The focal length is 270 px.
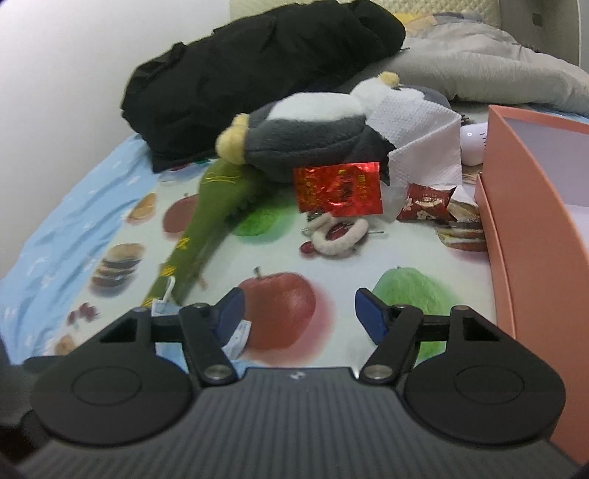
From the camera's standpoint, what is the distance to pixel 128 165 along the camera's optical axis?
625 millimetres

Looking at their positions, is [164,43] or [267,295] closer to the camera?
[267,295]

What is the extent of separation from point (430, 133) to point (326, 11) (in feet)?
1.102

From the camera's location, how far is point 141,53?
49.88 inches

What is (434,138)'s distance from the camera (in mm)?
286

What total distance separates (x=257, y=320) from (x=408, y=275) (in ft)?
0.466

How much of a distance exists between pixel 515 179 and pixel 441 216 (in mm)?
100

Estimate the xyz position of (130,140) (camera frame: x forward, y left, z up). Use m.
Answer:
(0.828, 0.619, 0.324)

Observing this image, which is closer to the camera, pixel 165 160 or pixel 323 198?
pixel 323 198

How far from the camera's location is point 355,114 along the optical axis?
31.3 centimetres

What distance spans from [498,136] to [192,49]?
62.7 cm

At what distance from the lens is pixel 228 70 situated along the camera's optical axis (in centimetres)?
46.4

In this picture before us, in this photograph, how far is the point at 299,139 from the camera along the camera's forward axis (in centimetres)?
29.1

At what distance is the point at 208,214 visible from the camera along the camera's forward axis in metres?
0.305

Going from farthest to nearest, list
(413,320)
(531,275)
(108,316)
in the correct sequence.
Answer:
(108,316) → (531,275) → (413,320)

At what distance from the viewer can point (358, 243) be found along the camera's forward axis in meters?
0.278

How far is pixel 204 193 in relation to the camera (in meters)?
0.328

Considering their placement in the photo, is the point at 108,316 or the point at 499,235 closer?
the point at 499,235

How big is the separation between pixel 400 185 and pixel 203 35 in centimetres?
213.4

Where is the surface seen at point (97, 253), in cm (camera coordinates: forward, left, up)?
(35.7, 32.8, -4.0)

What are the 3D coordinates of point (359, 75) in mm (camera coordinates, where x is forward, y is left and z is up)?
(434, -109, 278)

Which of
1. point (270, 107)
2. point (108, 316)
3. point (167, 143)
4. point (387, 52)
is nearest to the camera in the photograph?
point (108, 316)

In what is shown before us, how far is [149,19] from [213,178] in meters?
1.877
